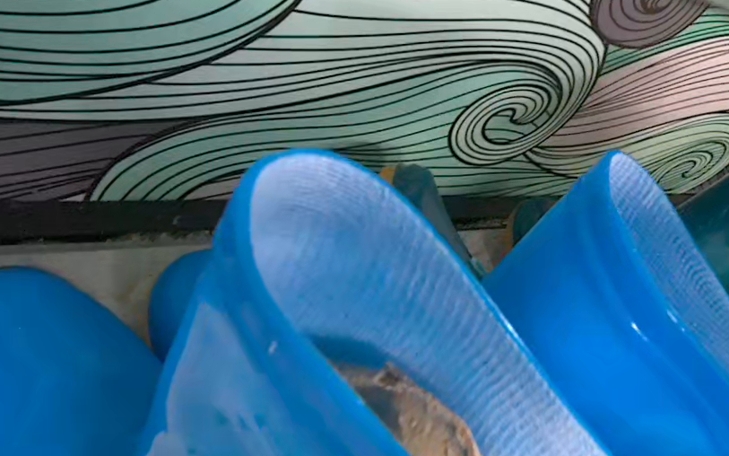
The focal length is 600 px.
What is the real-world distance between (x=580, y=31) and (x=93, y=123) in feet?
0.98

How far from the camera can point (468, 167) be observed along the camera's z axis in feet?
1.72

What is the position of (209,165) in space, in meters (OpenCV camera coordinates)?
(-0.091, -0.038, 0.432)

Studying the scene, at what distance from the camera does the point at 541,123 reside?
0.49m

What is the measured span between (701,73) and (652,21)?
120 mm

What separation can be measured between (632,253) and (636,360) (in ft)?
0.13

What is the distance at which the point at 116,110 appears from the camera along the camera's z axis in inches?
14.75

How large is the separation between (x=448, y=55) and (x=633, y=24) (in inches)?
5.62

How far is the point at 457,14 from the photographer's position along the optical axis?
0.36 meters

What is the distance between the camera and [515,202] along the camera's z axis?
0.59 metres

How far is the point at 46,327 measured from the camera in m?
0.35

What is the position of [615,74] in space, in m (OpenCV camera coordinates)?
(0.202, -0.118, 0.454)

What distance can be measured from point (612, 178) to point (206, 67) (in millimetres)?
241

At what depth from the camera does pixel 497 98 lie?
45.0 centimetres

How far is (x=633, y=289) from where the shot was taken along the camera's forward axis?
0.20m

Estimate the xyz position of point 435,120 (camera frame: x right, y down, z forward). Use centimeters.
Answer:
(5.5, -7.5, 45.4)

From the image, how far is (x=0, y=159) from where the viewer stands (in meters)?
0.39

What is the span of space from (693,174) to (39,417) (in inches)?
27.24
